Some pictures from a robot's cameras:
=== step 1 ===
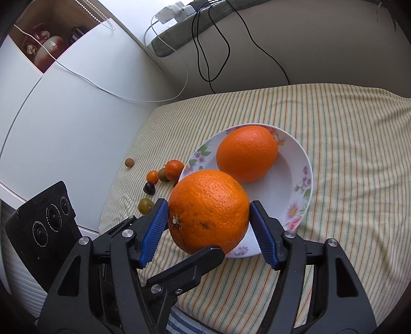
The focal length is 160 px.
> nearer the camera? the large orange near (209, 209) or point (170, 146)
large orange near (209, 209)
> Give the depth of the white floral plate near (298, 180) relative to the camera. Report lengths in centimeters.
15.3
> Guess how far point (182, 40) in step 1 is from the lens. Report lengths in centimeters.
36.8
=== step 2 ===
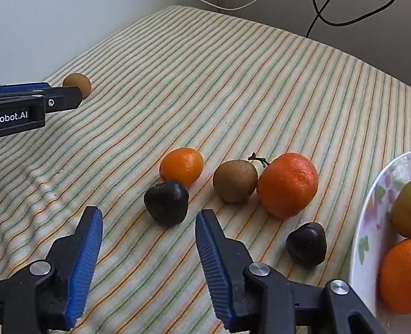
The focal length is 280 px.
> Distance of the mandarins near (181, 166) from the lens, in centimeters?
16.7
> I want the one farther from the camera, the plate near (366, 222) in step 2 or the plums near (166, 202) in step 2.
plums
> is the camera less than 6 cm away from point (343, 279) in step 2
no
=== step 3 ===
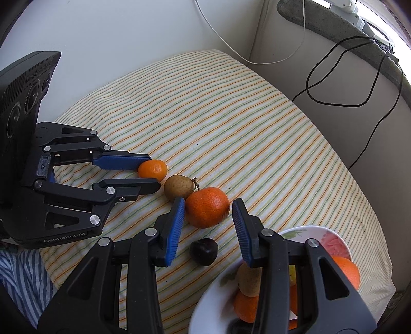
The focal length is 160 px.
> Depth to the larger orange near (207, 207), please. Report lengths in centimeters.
11.1
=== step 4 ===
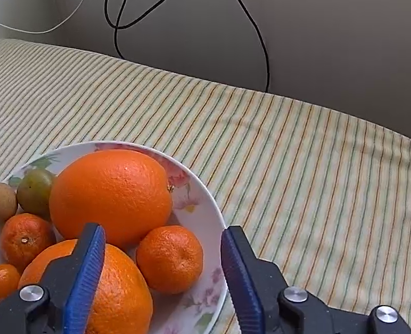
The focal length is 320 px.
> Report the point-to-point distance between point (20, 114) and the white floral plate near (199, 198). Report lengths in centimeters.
22.9
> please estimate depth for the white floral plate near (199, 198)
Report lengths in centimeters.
20.5
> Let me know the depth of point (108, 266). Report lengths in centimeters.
13.6
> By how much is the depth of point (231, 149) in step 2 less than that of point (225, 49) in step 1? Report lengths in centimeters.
15.0
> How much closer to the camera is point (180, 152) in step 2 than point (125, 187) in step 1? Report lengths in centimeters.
20.0
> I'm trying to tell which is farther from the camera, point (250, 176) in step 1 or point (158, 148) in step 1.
point (158, 148) in step 1
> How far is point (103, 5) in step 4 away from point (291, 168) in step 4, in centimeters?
40.8
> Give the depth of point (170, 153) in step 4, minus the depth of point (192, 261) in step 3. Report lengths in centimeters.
14.7
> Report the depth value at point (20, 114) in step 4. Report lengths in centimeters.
30.1
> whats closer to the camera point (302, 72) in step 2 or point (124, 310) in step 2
point (124, 310) in step 2
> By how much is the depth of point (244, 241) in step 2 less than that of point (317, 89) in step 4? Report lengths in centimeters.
28.5
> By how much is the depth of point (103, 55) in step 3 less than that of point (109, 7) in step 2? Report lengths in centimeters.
11.9
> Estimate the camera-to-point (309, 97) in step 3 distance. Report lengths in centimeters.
27.9
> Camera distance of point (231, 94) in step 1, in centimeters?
32.4
